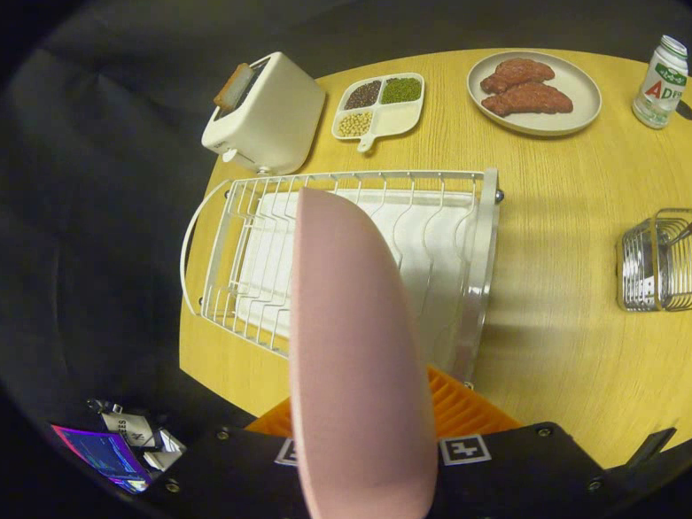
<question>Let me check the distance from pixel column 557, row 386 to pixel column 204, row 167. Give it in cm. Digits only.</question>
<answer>110.4</answer>
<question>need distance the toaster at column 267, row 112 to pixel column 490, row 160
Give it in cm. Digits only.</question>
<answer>33.2</answer>
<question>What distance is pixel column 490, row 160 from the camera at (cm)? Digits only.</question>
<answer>32.4</answer>
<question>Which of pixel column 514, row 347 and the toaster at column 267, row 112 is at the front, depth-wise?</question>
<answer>pixel column 514, row 347</answer>
